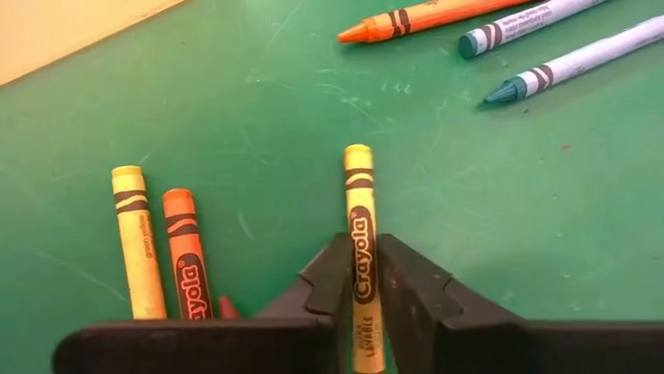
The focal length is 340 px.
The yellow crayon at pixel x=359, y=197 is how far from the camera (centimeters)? 10.6 cm
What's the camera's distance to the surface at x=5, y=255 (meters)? 0.103 m
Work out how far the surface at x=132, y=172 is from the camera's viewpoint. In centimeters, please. 10.3 cm
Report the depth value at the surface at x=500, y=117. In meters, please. 0.119 m
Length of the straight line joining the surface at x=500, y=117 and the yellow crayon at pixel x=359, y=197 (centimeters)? 6.0 cm
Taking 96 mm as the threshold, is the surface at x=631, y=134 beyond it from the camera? yes
